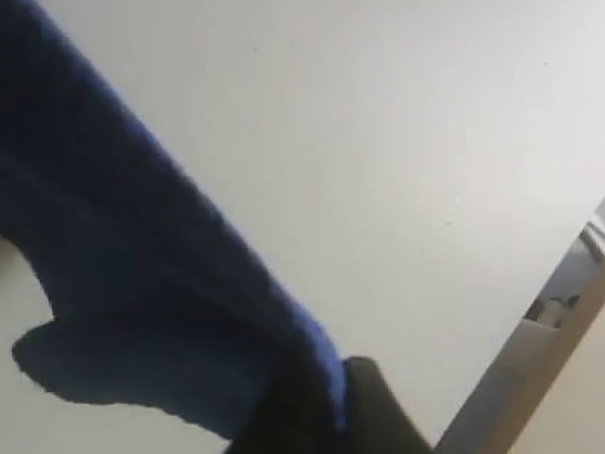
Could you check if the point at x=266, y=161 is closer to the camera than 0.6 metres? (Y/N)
Y.
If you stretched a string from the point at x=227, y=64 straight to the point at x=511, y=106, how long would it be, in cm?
20.0 centimetres.
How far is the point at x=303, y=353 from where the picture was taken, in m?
0.117 metres.
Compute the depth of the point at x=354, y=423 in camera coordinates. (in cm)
9.3 centimetres.
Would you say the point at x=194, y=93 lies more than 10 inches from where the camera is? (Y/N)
Y.
